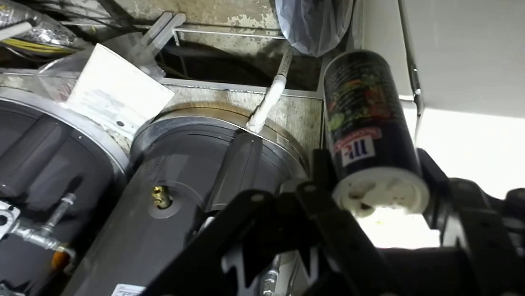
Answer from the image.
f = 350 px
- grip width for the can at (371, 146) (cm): 3.6
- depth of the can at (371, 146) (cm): 14.2
